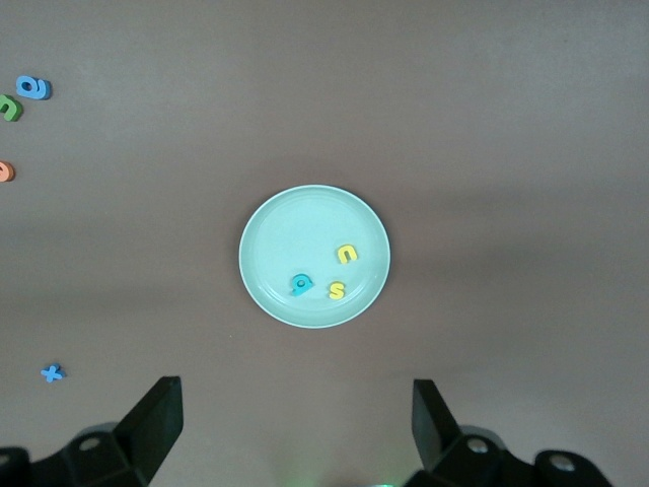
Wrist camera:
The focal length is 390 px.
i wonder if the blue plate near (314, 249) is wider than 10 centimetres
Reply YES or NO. YES.
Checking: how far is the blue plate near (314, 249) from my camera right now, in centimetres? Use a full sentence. From the lens, the blue plate near (314, 249) is about 53.3 centimetres away.
